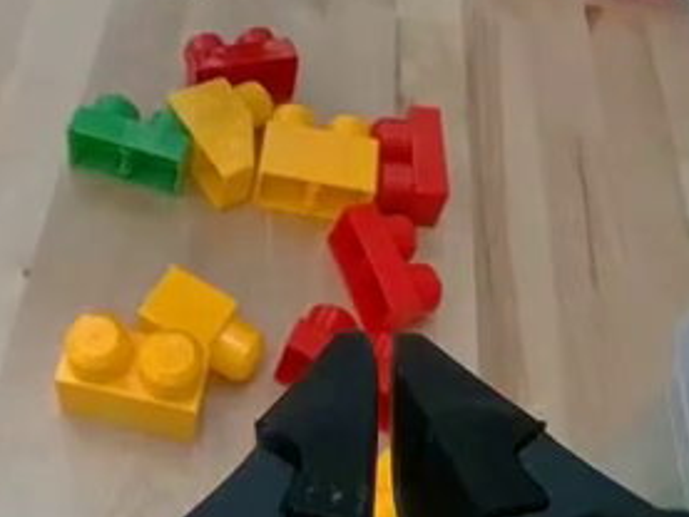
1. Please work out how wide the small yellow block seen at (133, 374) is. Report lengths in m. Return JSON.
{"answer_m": 0.06}
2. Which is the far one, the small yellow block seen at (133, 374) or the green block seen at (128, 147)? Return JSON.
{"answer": "green block"}
